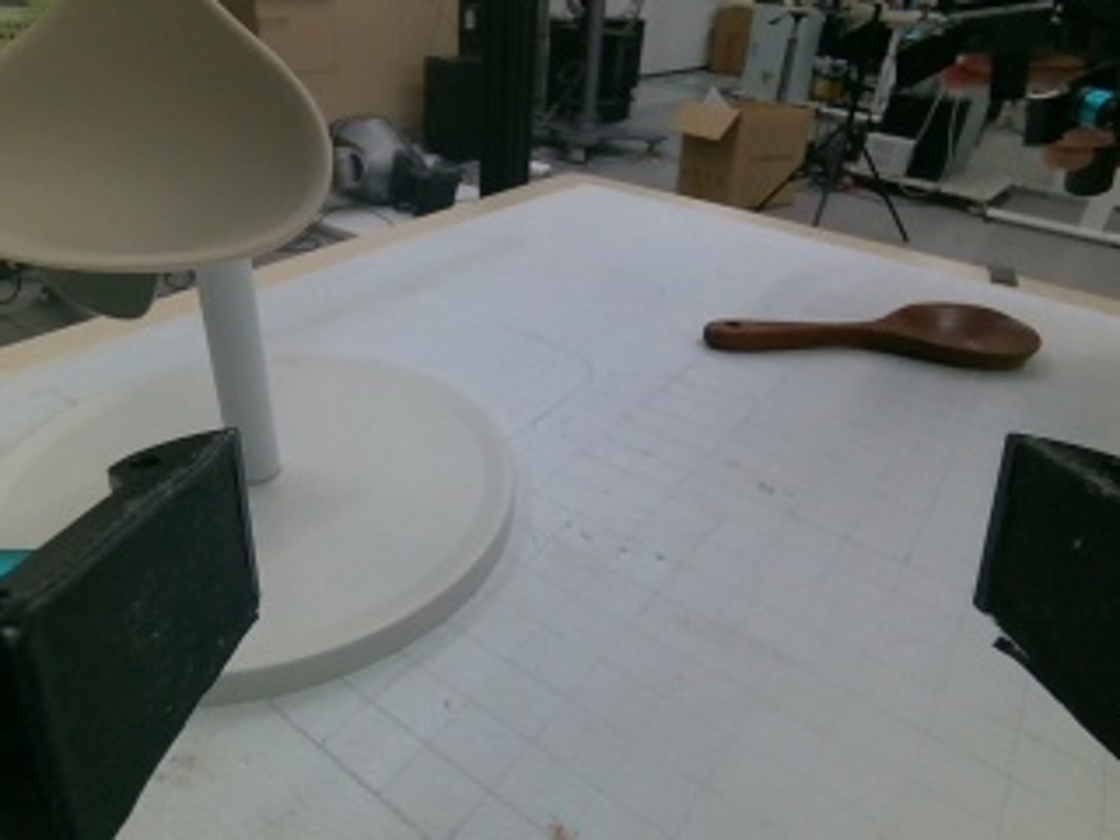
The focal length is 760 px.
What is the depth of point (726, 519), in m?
0.319
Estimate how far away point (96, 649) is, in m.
0.064
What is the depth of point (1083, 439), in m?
0.397
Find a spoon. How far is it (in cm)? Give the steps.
Position in the image: (950, 334)
Endpoints: (723, 319), (1037, 339)
Span in pixels = sqrt((1037 - 723)**2 + (339 - 319)**2) = 315 px
Actual span ~ 19.4 cm
Depth = focal length * actual span / span in pixels = 760 * 19.4 / 315 = 46.8 cm
